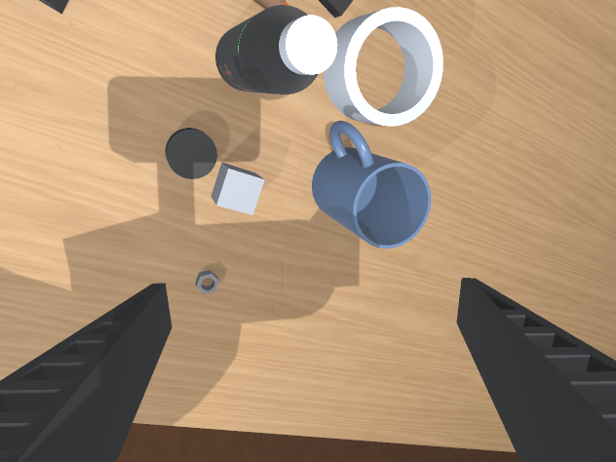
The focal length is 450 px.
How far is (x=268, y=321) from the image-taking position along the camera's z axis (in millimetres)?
478

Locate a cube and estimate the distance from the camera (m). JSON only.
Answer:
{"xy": [237, 188], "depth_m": 0.389}

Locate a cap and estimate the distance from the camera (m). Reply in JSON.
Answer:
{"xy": [191, 153], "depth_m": 0.385}

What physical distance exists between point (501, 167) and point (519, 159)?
0.088ft

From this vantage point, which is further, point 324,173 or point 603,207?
point 603,207

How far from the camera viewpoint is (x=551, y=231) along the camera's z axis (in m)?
0.580

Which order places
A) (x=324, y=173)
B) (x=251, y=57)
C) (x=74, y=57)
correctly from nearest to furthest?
(x=251, y=57) → (x=74, y=57) → (x=324, y=173)

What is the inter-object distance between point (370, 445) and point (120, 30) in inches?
73.24

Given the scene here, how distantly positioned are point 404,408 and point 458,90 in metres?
0.396

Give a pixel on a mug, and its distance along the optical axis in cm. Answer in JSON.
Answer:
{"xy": [380, 201], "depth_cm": 45.6}

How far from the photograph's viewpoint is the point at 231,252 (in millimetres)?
441

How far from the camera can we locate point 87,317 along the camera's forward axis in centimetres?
41.2

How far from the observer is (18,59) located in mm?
338

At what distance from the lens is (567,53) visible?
0.506m

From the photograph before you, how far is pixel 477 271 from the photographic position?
557 mm

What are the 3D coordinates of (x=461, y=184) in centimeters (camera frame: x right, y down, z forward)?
(17.3, -5.2, 51.0)

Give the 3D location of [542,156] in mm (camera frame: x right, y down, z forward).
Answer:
(280, -89, 538)

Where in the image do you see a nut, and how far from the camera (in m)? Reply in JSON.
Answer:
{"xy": [208, 288], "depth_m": 0.438}

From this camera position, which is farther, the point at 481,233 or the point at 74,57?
the point at 481,233

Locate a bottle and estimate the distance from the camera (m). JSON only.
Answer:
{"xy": [276, 51], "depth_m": 0.260}

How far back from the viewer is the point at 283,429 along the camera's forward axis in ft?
1.729

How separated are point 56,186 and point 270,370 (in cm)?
28.2
